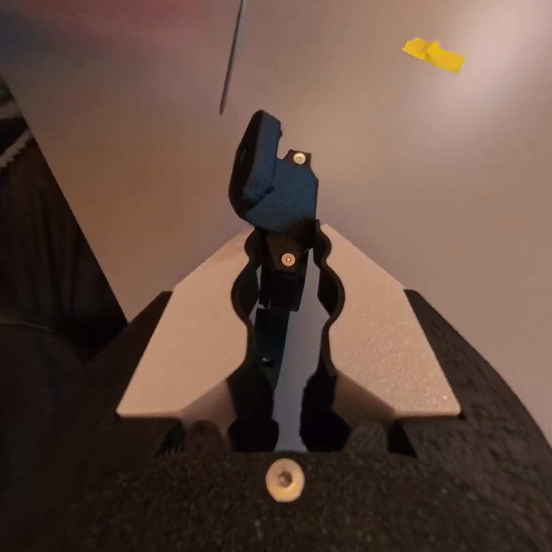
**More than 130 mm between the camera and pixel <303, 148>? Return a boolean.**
True

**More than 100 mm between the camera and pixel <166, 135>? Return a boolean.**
True

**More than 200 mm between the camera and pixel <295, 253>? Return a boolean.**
False

